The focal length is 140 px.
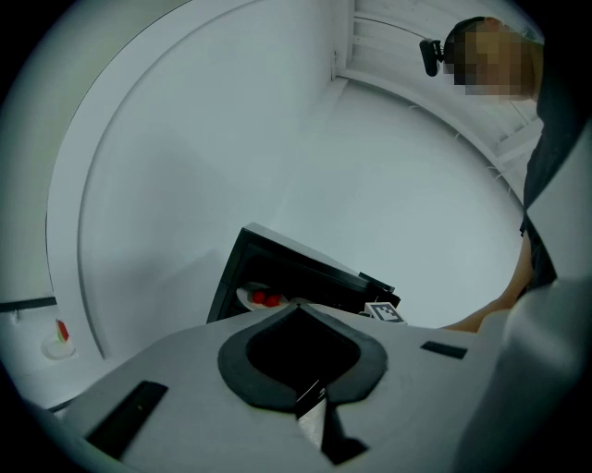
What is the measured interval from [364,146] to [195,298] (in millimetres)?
1555

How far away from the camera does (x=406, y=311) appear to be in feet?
2.76

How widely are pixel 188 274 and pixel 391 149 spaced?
163.2 centimetres

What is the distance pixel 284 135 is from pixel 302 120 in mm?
303

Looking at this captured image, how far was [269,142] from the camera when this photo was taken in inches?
28.36

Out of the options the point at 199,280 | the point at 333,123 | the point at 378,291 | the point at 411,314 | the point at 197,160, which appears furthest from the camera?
the point at 333,123

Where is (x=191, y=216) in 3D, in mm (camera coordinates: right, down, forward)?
(-418, -78, 478)

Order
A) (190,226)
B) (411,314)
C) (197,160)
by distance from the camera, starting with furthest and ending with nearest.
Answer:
(411,314), (190,226), (197,160)

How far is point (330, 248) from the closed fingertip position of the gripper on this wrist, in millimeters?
867

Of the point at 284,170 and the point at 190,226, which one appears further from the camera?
the point at 284,170

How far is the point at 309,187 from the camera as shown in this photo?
99.1 centimetres

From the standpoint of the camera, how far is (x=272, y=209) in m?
0.97

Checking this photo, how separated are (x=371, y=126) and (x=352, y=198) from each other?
751 millimetres

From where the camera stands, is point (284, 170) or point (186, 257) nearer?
point (186, 257)

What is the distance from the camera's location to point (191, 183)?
42.6 cm

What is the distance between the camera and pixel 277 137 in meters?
0.76

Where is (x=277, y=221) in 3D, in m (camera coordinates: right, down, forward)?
(-0.144, -0.107, 0.995)

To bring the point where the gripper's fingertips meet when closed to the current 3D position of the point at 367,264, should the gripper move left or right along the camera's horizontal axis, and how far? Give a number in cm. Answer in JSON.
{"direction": "right", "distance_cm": 48.9}

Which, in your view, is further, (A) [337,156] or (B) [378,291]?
(A) [337,156]

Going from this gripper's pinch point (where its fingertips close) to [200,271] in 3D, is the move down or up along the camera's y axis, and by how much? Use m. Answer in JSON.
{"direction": "down", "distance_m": 0.118}

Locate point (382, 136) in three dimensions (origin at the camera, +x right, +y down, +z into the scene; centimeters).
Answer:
(74.1, -86.9, 94.7)

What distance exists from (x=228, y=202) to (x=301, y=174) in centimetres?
60.6

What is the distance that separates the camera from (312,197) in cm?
98.6

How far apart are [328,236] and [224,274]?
2.654 feet

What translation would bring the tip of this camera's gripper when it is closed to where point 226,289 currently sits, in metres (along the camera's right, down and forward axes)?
(-0.136, 0.044, 0.119)

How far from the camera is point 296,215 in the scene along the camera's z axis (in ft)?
3.24

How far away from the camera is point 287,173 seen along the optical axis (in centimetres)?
98.7
